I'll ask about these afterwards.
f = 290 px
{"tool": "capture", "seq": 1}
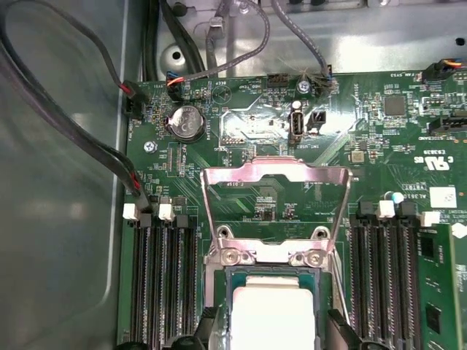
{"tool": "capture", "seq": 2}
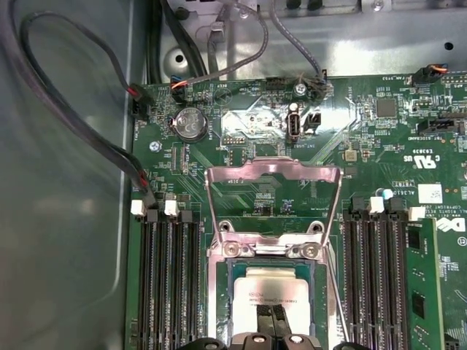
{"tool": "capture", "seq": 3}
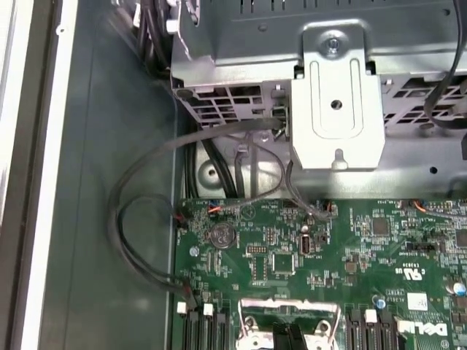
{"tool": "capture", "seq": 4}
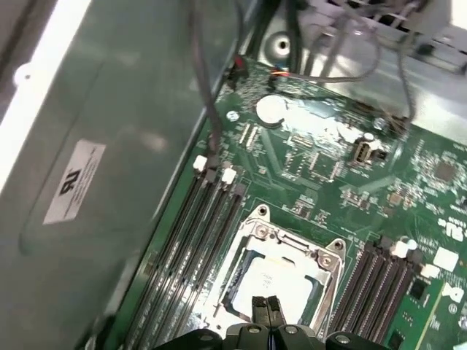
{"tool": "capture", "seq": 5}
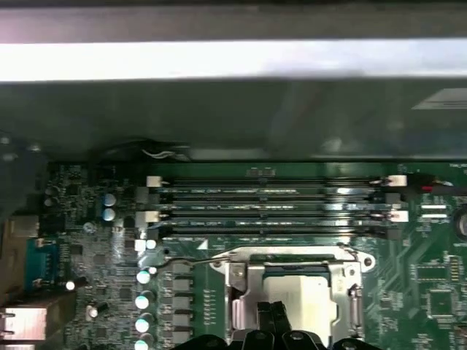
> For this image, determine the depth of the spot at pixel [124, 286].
Maybe 0.180 meters.
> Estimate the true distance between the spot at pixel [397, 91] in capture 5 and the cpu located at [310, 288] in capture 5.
I'd say 0.131 meters.
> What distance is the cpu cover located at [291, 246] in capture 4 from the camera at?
That's 0.189 meters.
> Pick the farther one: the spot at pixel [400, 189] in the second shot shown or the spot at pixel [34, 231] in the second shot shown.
My answer is the spot at pixel [400, 189] in the second shot shown.
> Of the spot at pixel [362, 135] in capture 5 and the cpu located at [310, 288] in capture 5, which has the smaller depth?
The spot at pixel [362, 135] in capture 5, I think.
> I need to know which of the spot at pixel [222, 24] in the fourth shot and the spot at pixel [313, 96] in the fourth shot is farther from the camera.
The spot at pixel [313, 96] in the fourth shot is further away.
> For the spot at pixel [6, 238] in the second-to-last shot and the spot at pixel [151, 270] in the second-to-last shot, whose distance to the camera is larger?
I'd go with the spot at pixel [151, 270] in the second-to-last shot.
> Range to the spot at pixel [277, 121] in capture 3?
About 0.132 meters from the camera.
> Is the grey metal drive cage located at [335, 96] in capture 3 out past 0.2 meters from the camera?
no
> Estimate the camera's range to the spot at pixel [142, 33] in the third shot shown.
It's 0.127 meters away.
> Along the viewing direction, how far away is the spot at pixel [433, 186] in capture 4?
The camera is 0.191 meters from the spot at pixel [433, 186] in capture 4.
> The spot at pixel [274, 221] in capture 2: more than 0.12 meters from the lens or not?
yes
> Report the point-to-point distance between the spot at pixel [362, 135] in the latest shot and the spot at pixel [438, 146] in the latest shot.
The distance is about 0.060 meters.
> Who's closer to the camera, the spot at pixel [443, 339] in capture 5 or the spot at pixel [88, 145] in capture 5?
It's the spot at pixel [88, 145] in capture 5.
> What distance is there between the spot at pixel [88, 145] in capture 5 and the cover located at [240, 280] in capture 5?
Best guess: 0.114 meters.
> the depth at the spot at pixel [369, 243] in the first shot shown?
Approximately 0.156 meters.
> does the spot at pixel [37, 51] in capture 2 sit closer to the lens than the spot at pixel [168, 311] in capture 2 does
yes
